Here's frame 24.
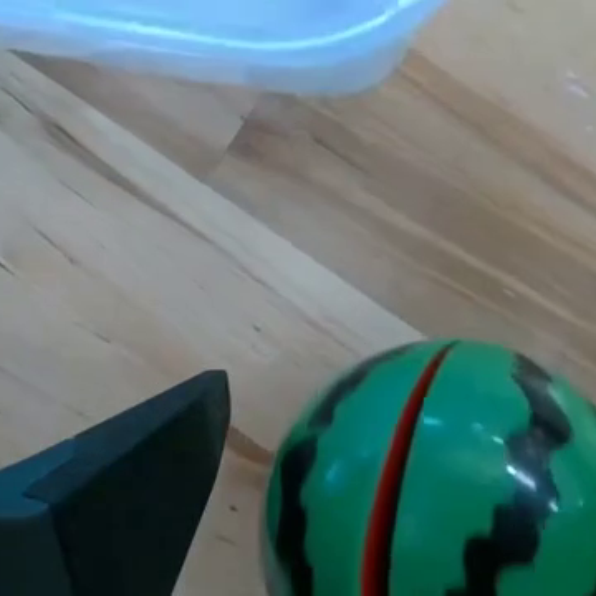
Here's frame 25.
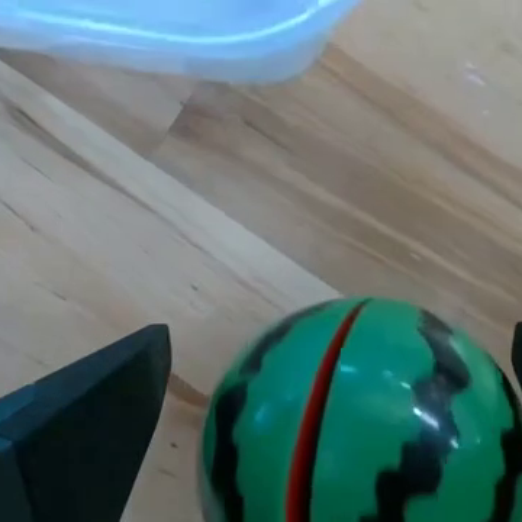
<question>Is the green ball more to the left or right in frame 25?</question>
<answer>right</answer>
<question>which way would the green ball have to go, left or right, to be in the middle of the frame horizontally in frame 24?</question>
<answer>left</answer>
